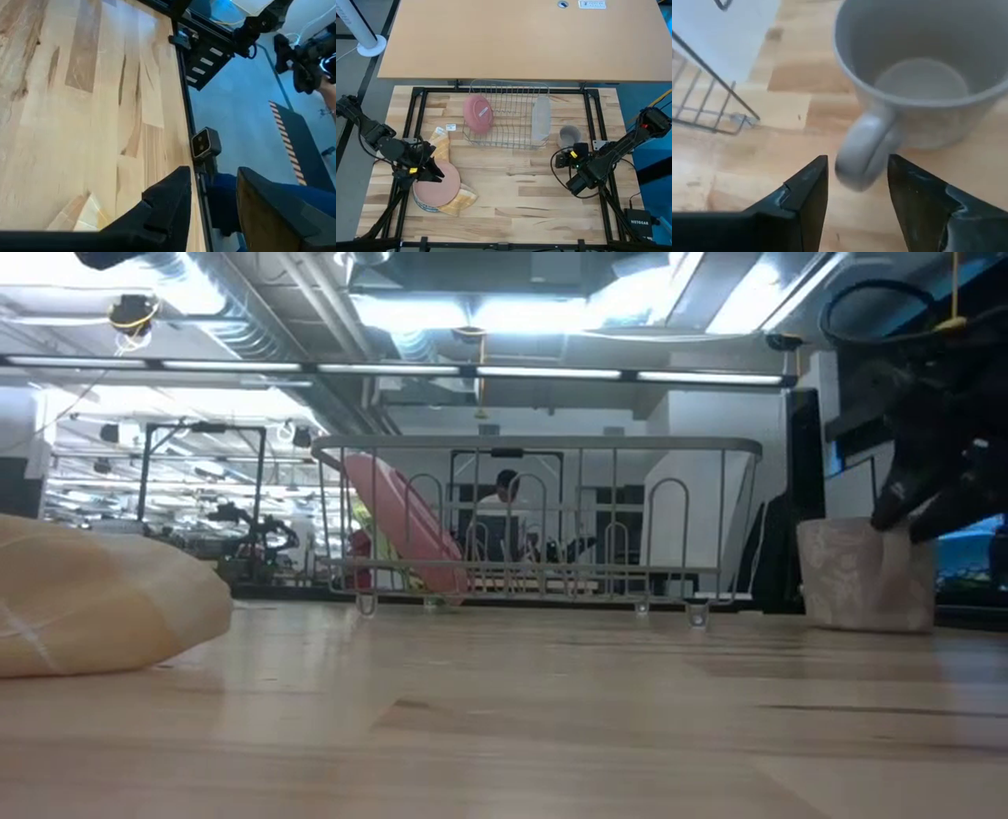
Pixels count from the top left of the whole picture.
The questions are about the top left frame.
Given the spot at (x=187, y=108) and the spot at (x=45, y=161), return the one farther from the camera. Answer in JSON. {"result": "spot at (x=187, y=108)"}
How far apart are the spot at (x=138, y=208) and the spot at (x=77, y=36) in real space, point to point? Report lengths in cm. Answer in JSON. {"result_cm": 50.1}
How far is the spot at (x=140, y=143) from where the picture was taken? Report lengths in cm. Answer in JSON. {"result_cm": 44.3}
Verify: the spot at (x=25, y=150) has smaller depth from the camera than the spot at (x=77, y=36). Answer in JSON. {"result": true}
